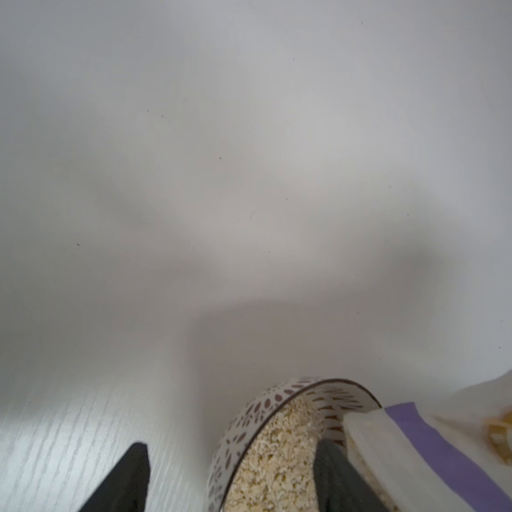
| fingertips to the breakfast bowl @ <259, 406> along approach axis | 3.7 cm |
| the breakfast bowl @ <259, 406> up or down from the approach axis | down |
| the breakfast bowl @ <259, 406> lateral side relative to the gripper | right |
